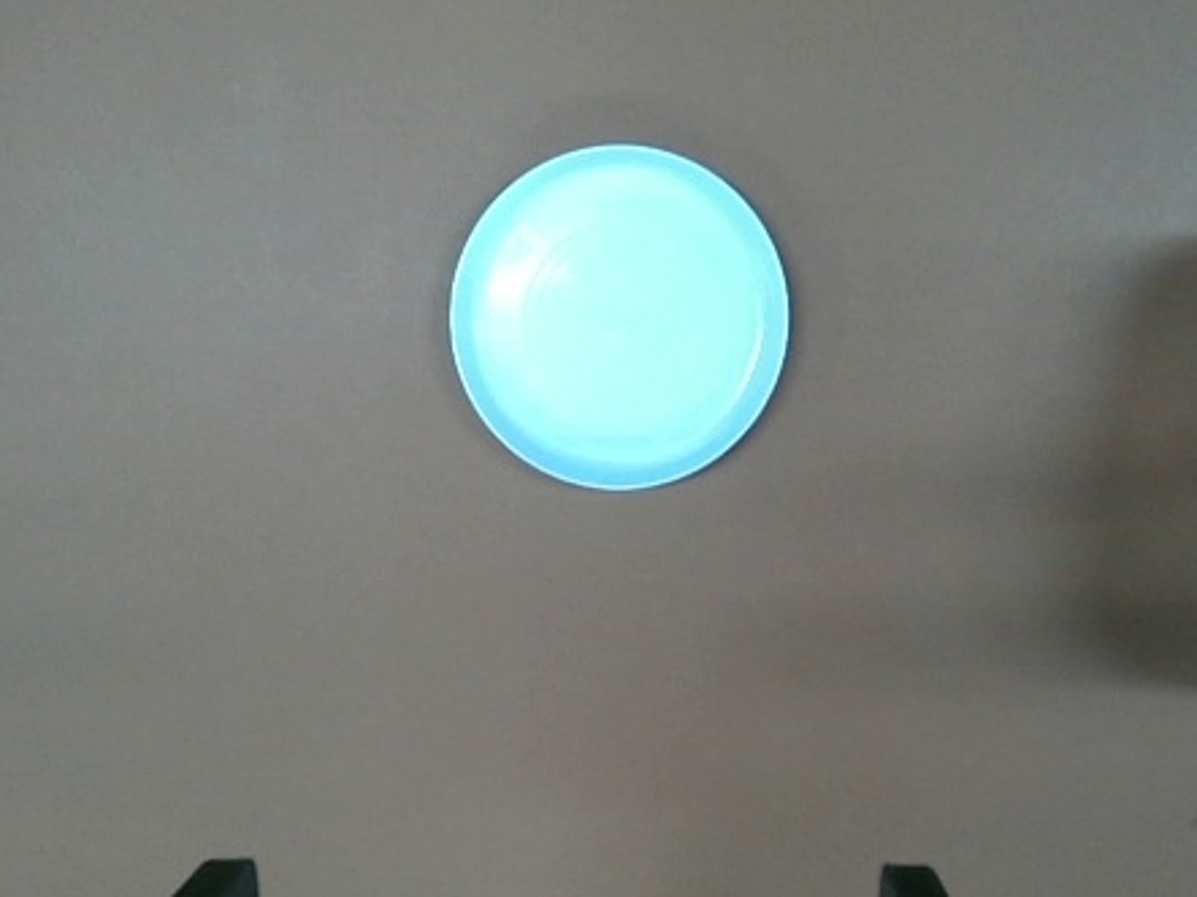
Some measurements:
> Width of the light blue plate at column 621, row 285 please.
185 mm
> camera to the light blue plate at column 621, row 285 distance pls
580 mm
